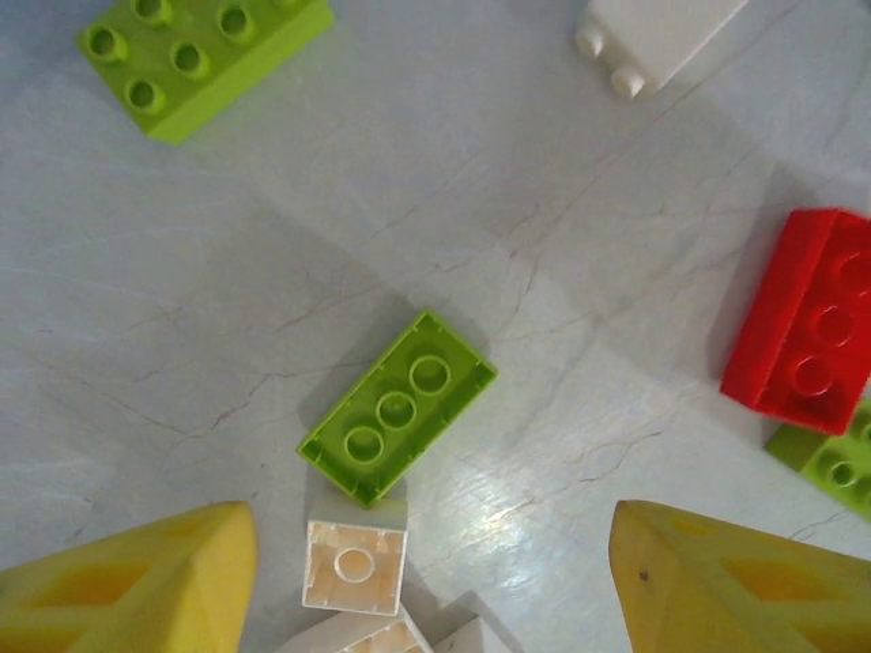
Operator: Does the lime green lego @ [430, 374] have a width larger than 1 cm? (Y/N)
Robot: Y
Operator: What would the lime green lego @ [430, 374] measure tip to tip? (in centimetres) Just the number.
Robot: 6.2
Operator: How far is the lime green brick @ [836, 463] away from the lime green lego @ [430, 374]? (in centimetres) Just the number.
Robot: 13.0
